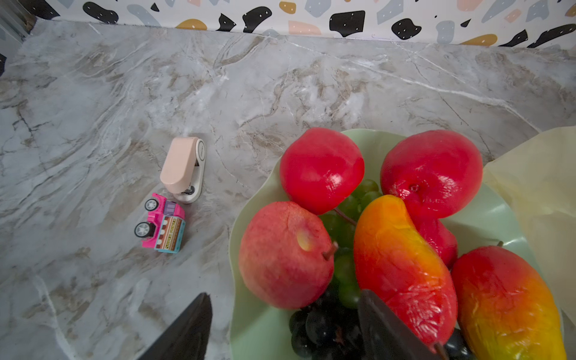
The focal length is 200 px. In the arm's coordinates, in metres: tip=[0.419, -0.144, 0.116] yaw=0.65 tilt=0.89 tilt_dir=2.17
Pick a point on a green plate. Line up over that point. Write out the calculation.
Green plate: pixel (484, 224)
Spot straight below the gripper: (283, 299)
Error right in the image ≈ 0.165 m
Error up in the image ≈ 0.048 m
Image right, in the arm's axes = (cos(yaw), sin(yaw)) = (cos(0.65), sin(0.65)) = (0.796, 0.605)
Image up, in the arm's axes = (-sin(yaw), cos(yaw)) = (-0.605, 0.796)
Move = error right · image right + error up · image up = 0.165 · (0.796, 0.605) + 0.048 · (-0.605, 0.796) = (0.102, 0.138) m
Target = tip + move = (0.419, -0.144) + (0.102, 0.138) = (0.521, -0.006) m
Length of the move = √(0.102² + 0.138²) = 0.172 m
Lined up to begin with (within 0.02 m)? 0.172 ≥ 0.02, so no
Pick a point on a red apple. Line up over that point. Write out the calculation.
Red apple: pixel (286, 271)
Spot straight below the gripper: (283, 299)
Error right in the image ≈ 0.002 m
Error up in the image ≈ 0.013 m
Image right, in the arm's axes = (cos(yaw), sin(yaw)) = (cos(0.65), sin(0.65)) = (0.796, 0.605)
Image up, in the arm's axes = (-sin(yaw), cos(yaw)) = (-0.605, 0.796)
Move = error right · image right + error up · image up = 0.002 · (0.796, 0.605) + 0.013 · (-0.605, 0.796) = (-0.006, 0.012) m
Target = tip + move = (0.419, -0.144) + (-0.006, 0.012) = (0.413, -0.132) m
Length of the move = √((-0.006)² + 0.012²) = 0.013 m
Lined up to begin with (within 0.02 m)? 0.013 < 0.02, so yes
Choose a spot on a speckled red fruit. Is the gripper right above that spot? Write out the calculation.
Speckled red fruit: pixel (322, 161)
Spot straight below the gripper: (283, 299)
Error right in the image ≈ 0.024 m
Error up in the image ≈ 0.072 m
Image right, in the arm's axes = (cos(yaw), sin(yaw)) = (cos(0.65), sin(0.65)) = (0.796, 0.605)
Image up, in the arm's axes = (-sin(yaw), cos(yaw)) = (-0.605, 0.796)
Move = error right · image right + error up · image up = 0.024 · (0.796, 0.605) + 0.072 · (-0.605, 0.796) = (-0.024, 0.072) m
Target = tip + move = (0.419, -0.144) + (-0.024, 0.072) = (0.395, -0.072) m
Length of the move = √((-0.024)² + 0.072²) = 0.076 m
Lined up (within 0.02 m)? 0.076 ≥ 0.02, so no
